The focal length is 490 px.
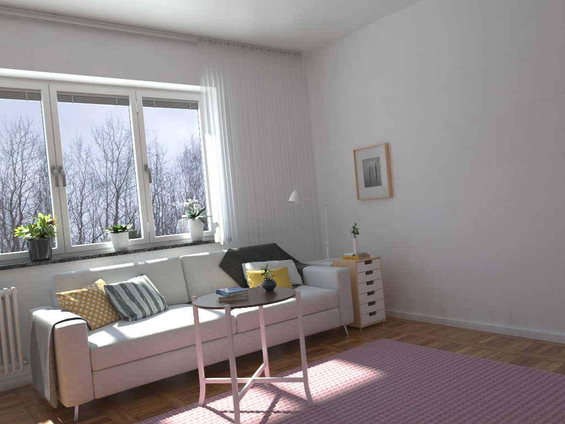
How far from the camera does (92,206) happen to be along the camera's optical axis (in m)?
4.41

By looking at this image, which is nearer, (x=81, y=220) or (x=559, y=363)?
(x=559, y=363)

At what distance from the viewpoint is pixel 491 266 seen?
4.03 meters

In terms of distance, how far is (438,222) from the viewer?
441 centimetres

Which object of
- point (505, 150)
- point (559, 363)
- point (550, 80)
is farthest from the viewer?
point (505, 150)

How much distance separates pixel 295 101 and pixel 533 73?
8.15ft

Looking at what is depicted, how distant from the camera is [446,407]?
268 centimetres

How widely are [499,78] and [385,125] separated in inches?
46.7

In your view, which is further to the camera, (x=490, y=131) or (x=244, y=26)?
(x=244, y=26)

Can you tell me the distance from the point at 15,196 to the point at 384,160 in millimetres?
3293

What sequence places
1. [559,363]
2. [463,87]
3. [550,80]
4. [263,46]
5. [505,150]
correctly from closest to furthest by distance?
1. [559,363]
2. [550,80]
3. [505,150]
4. [463,87]
5. [263,46]

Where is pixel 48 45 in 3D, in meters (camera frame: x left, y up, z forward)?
(1.90, 1.35, 4.02)

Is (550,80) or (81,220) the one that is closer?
(550,80)

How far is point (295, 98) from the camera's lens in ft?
17.9

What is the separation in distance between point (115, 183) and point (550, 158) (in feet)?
11.9

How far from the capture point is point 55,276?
3.68 meters

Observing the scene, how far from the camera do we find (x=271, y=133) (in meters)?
5.23

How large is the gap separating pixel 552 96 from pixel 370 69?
182 cm

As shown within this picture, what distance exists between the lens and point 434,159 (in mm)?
4402

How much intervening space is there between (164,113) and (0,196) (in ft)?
5.45

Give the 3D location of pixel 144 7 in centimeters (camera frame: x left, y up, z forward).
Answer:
(113, 166, 404)

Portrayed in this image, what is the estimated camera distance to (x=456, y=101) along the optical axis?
4186mm

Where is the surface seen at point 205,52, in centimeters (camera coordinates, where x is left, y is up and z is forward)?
(75, 154, 479)
